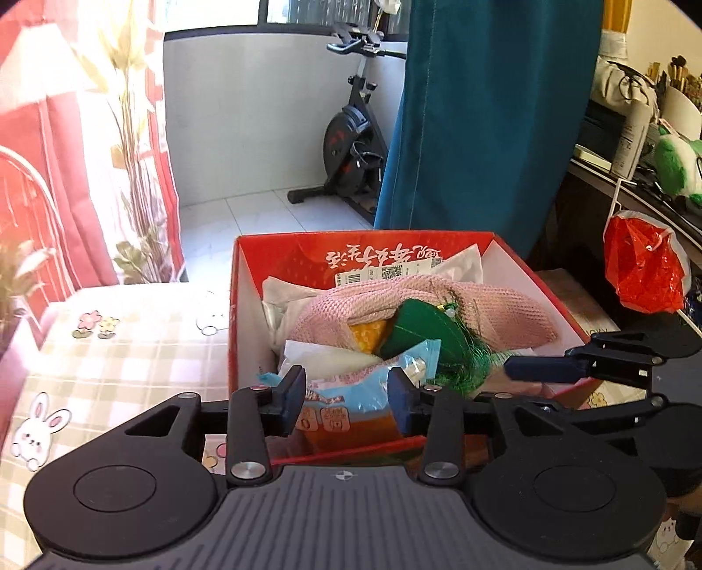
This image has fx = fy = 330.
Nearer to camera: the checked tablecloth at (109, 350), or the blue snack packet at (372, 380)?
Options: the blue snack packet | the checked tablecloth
the blue snack packet
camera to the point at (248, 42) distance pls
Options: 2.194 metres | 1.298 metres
1.298 metres
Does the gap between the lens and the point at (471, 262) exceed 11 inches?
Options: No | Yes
Yes
